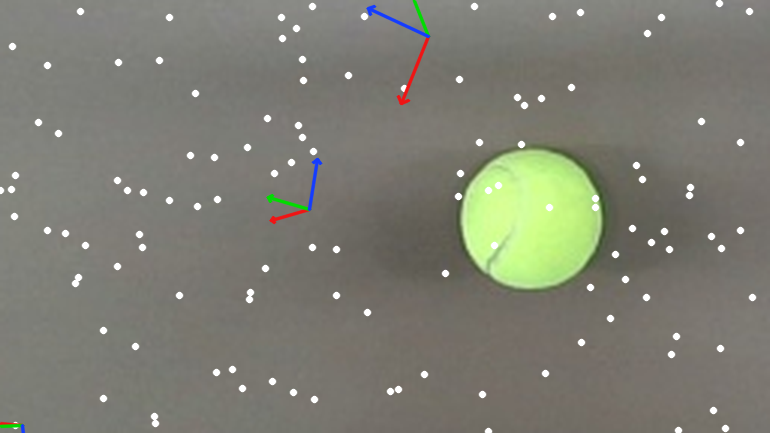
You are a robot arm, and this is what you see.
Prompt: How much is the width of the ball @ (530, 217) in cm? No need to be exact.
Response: Somewhere near 6 centimeters.

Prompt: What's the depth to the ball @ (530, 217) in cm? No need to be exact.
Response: Its depth is about 51 centimeters.

